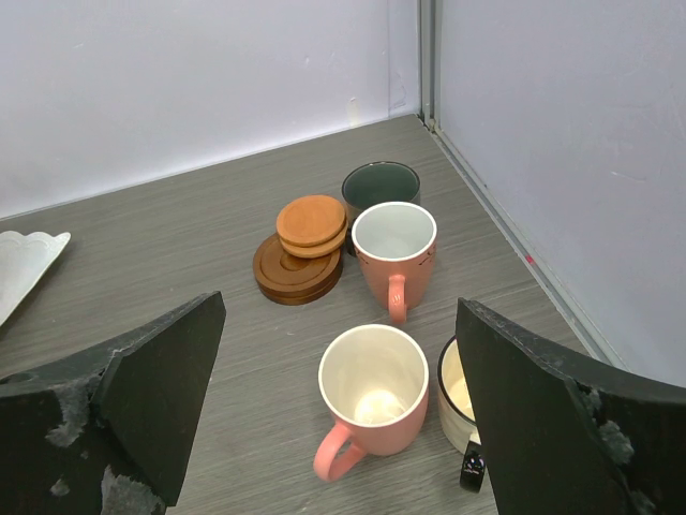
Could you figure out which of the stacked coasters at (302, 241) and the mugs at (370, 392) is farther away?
The stacked coasters

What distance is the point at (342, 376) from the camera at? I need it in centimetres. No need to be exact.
34 cm

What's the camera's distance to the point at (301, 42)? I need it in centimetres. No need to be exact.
65 cm

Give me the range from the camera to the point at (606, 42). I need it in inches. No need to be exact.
14 in

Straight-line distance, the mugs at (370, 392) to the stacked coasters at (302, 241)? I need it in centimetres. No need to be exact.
20 cm

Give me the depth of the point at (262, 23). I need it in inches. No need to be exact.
25 in

